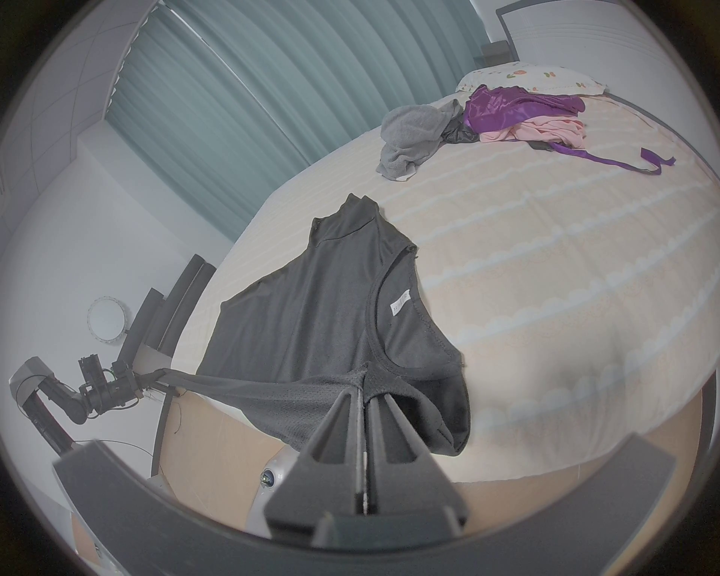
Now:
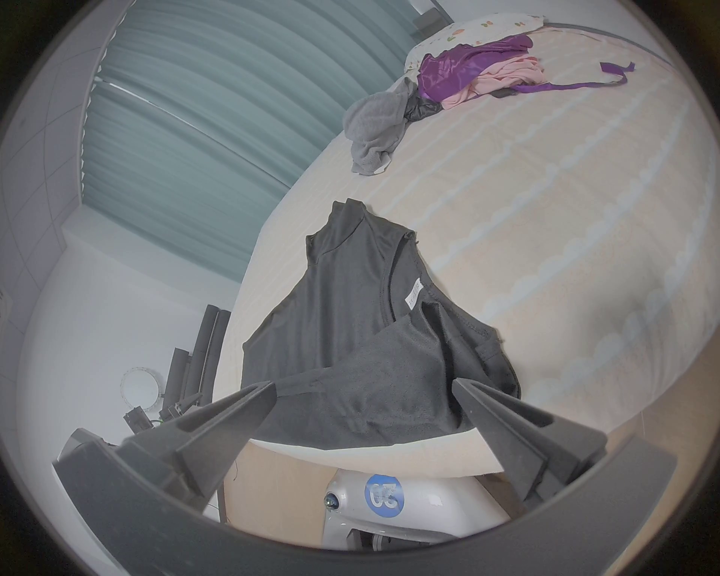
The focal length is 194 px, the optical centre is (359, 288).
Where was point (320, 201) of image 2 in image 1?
[336, 188]
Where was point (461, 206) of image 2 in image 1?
[466, 237]
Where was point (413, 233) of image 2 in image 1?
[415, 248]
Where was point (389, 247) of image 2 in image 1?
[389, 253]
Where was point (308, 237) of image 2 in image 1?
[316, 220]
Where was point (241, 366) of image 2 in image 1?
[214, 323]
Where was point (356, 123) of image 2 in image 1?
[394, 127]
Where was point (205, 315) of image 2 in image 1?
[189, 264]
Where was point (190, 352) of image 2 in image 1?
[165, 296]
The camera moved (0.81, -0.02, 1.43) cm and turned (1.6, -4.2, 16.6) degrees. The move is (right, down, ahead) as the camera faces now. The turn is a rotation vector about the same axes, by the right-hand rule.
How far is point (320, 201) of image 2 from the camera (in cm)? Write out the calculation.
Match in image 1: (336, 188)
Lens distortion: small
Corrected for the turn = (336, 188) rotated by (-1.6, 4.2, -16.6) degrees = (324, 204)
Disparity in x = 324 - 320 = 4 px, too small to triangulate
Depth: about 58.1 cm
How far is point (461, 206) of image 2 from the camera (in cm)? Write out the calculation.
Match in image 1: (466, 237)
Lens distortion: too large to triangulate
Depth: about 20.8 cm
